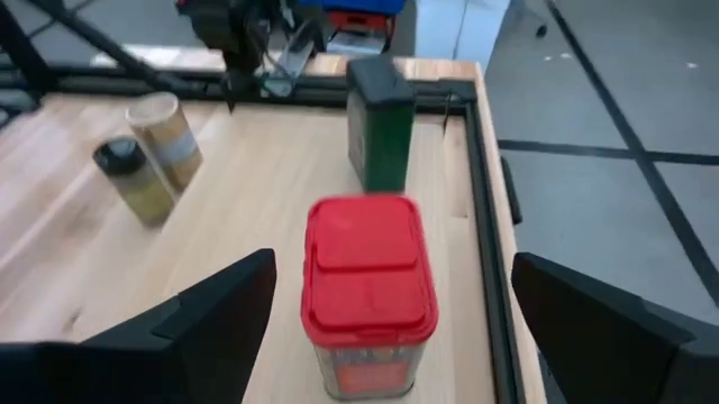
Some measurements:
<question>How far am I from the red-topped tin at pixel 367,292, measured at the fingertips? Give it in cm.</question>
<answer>About 2.5 cm.</answer>
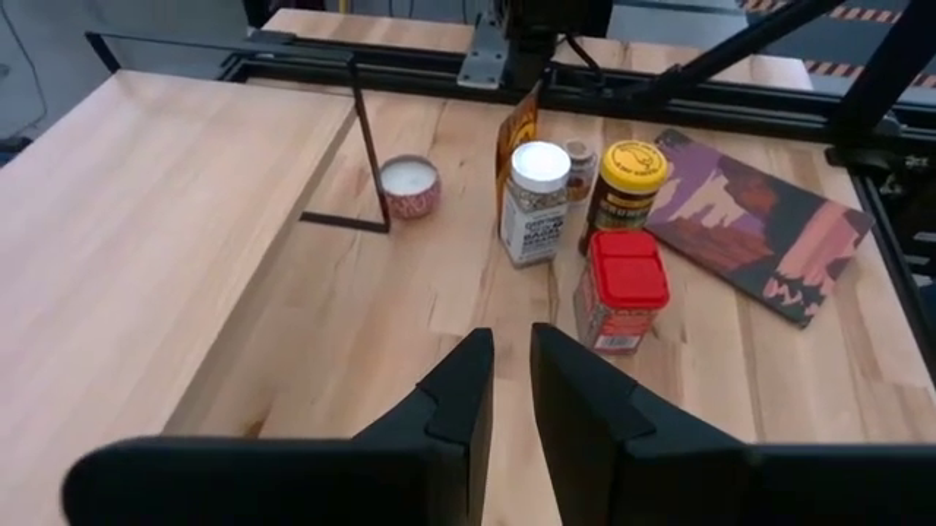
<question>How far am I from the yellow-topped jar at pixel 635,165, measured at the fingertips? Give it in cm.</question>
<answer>About 28.4 cm.</answer>
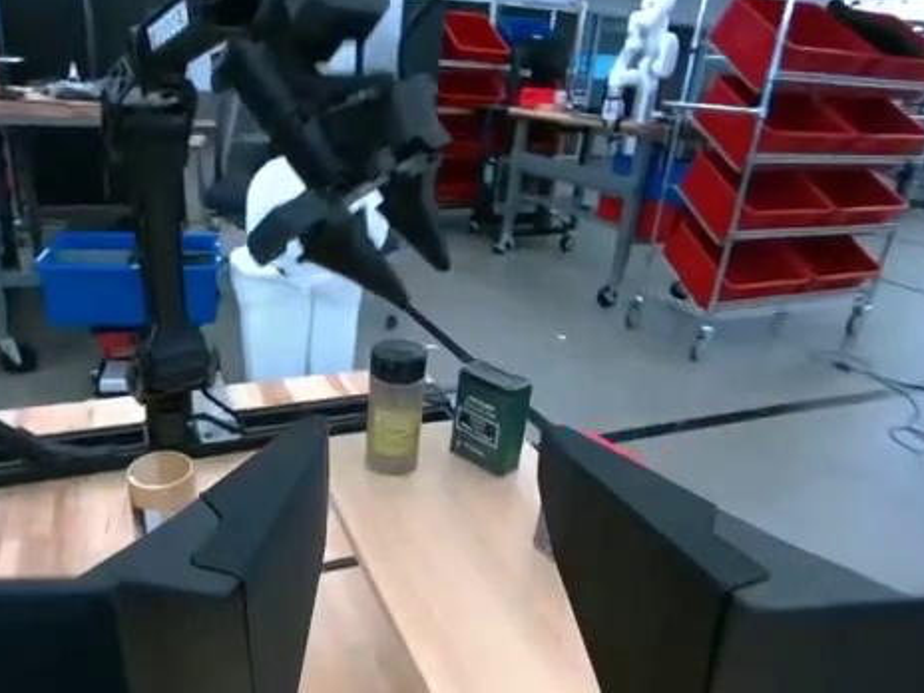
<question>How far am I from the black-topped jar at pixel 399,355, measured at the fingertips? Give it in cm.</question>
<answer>About 39.5 cm.</answer>
